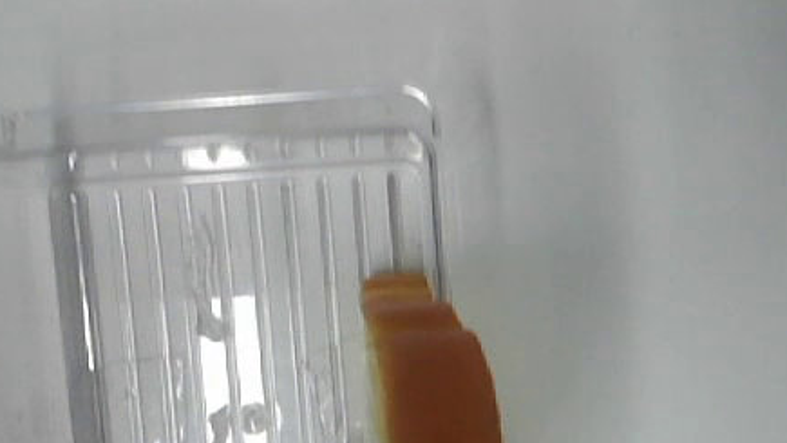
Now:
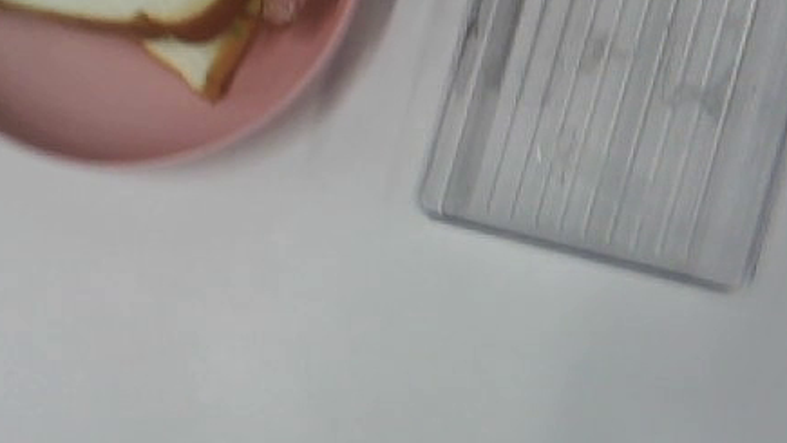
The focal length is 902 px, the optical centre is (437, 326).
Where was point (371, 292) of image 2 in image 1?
out of view
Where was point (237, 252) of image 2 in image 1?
out of view
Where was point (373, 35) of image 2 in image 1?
out of view
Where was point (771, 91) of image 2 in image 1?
hidden
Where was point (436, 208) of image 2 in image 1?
out of view
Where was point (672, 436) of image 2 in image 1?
out of view
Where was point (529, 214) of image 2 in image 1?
out of view
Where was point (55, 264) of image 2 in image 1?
out of view
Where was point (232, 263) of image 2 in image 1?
out of view
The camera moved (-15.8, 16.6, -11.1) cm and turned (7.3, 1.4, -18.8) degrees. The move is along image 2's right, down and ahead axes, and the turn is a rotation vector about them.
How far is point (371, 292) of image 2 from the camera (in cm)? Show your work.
Same point in image 1: out of view, so can't triangulate
Depth by eye: about 39.7 cm
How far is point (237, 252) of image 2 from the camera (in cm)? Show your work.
Same point in image 1: out of view, so can't triangulate
Depth by eye: about 40.0 cm
